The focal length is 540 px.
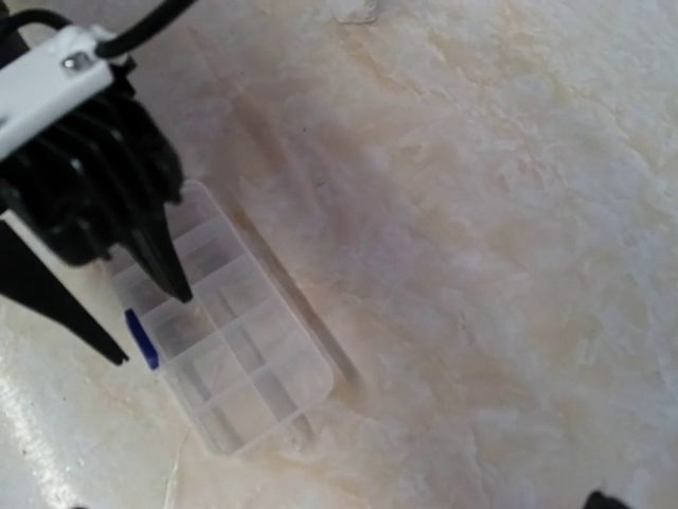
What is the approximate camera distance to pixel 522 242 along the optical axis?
0.290 m

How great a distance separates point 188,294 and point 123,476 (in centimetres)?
9.6

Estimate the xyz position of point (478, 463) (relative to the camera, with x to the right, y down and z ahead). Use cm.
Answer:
(6.9, 10.0, 24.5)

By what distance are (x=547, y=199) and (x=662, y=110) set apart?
0.130m

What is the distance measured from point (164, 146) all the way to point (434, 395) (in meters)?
0.191

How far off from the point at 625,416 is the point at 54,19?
0.304m

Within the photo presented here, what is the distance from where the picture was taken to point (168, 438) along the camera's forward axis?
24.1cm

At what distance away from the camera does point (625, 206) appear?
30.4 cm

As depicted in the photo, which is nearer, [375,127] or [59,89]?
[59,89]

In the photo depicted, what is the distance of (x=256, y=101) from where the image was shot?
313 millimetres

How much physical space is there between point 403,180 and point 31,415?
0.230 m

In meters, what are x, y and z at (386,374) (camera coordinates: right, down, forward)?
(0.025, 0.058, 0.259)

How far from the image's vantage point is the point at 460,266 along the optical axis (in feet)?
0.926

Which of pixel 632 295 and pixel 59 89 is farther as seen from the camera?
pixel 632 295

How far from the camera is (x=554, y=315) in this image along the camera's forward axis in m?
0.275

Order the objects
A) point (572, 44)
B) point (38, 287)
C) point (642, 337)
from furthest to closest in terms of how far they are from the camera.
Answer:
point (572, 44) → point (642, 337) → point (38, 287)

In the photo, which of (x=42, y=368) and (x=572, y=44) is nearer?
(x=42, y=368)

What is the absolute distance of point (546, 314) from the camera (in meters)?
0.275

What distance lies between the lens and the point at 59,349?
25.2 centimetres

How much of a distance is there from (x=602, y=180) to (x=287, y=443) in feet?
0.780

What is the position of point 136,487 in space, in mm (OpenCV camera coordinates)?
(-92, 108, 231)

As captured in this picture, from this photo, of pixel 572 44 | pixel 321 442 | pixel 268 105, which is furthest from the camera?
pixel 572 44

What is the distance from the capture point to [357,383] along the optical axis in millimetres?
256
